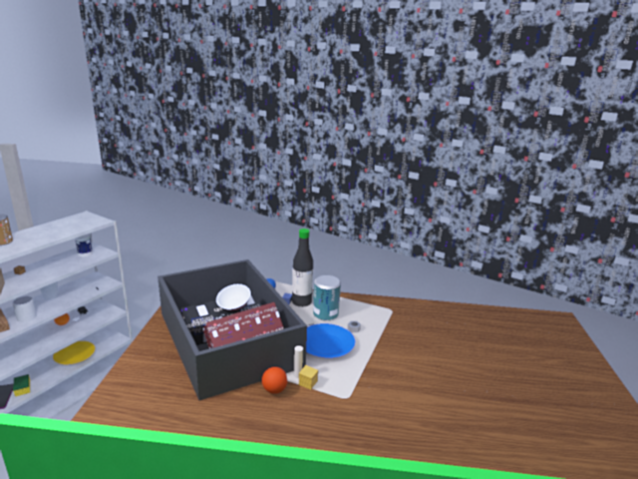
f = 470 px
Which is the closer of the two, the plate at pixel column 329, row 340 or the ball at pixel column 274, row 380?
The ball.
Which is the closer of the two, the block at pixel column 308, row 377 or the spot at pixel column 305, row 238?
The block at pixel column 308, row 377.
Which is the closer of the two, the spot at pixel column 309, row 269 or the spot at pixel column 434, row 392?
The spot at pixel column 434, row 392.
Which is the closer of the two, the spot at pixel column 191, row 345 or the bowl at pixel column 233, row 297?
The spot at pixel column 191, row 345.
